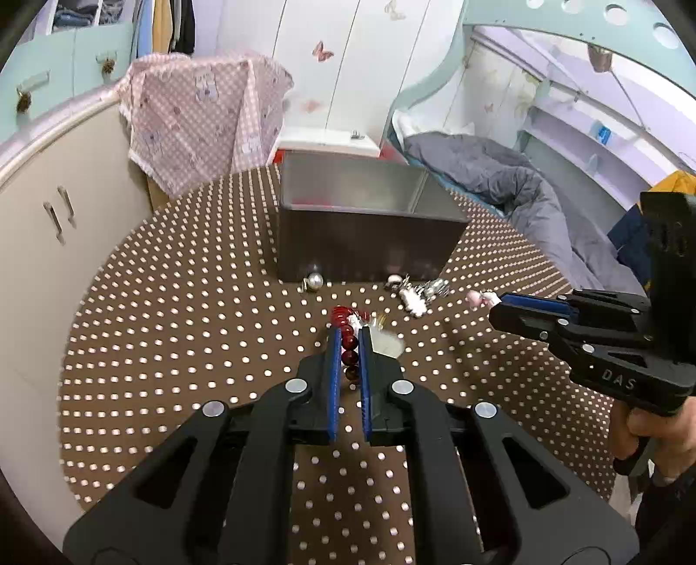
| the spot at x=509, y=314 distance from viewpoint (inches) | 6 |
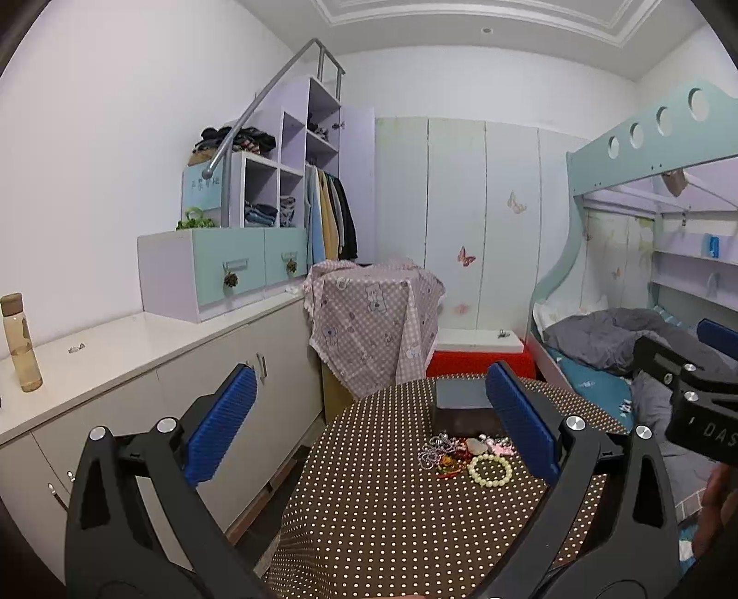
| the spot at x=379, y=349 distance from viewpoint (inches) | 48 |
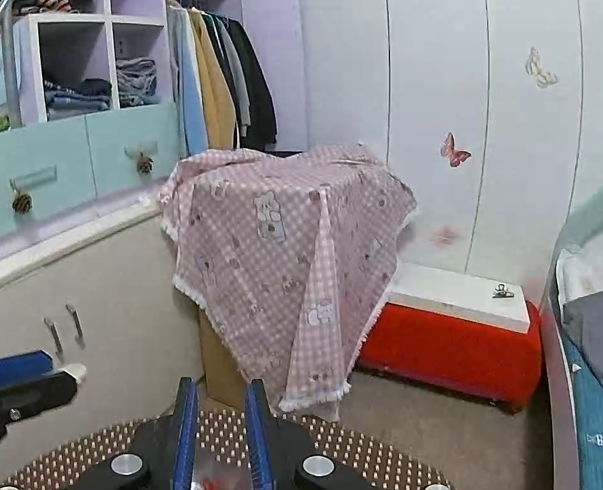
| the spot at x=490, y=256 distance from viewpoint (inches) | 59 |
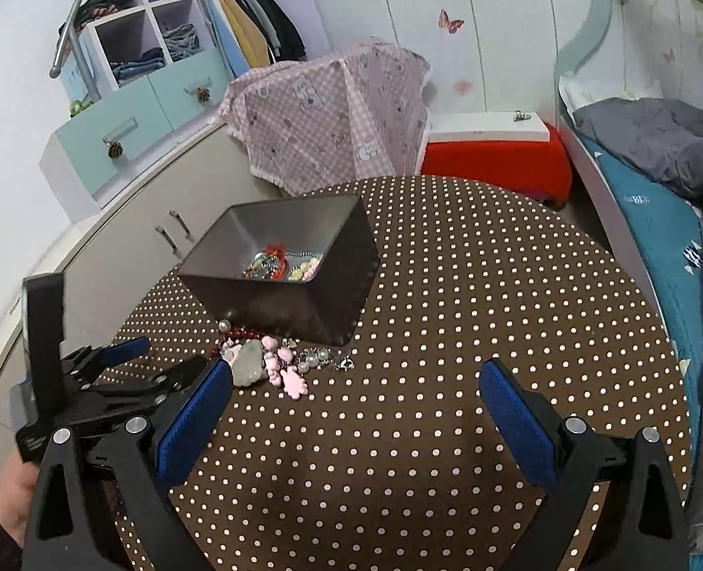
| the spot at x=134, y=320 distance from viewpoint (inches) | 13 |
